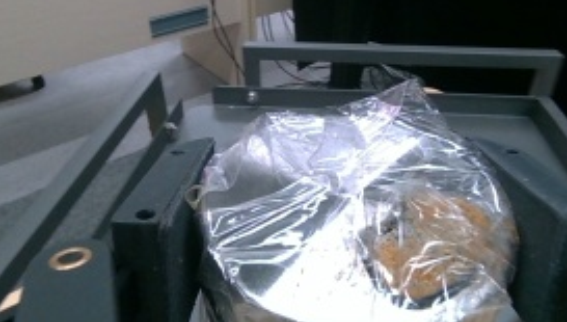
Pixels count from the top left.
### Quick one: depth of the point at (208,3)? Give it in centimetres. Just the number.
159.4

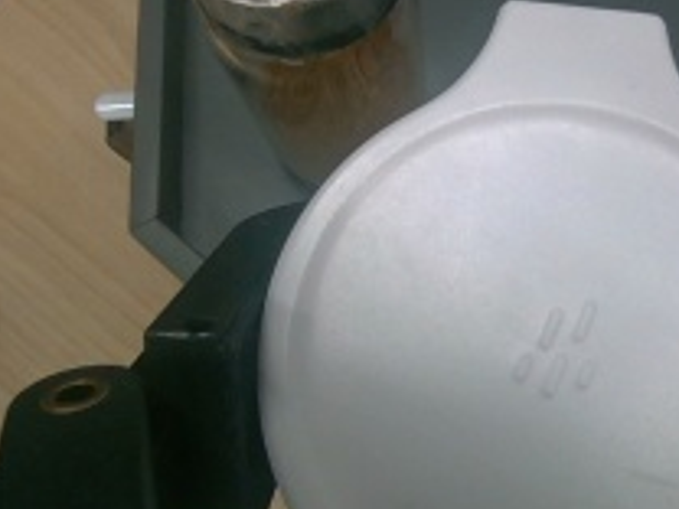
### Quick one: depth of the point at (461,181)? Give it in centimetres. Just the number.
8.0

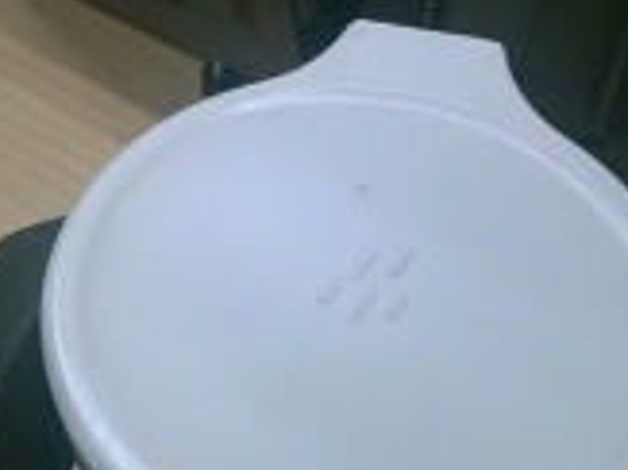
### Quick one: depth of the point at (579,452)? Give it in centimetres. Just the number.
7.1

